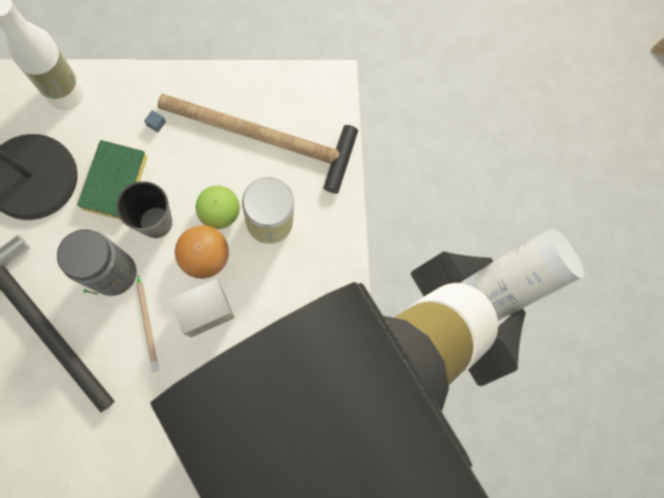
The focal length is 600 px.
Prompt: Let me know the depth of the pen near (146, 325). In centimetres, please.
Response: Roughly 88.0 centimeters from the viewpoint.

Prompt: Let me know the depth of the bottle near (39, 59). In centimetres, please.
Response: Roughly 81.3 centimeters from the viewpoint.

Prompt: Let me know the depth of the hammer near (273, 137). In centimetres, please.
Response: Roughly 94.2 centimeters from the viewpoint.

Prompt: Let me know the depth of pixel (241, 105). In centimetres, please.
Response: Roughly 97.5 centimeters from the viewpoint.

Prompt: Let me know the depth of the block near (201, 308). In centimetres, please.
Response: Roughly 82.5 centimeters from the viewpoint.

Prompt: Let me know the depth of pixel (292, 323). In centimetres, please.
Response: Roughly 22.4 centimeters from the viewpoint.

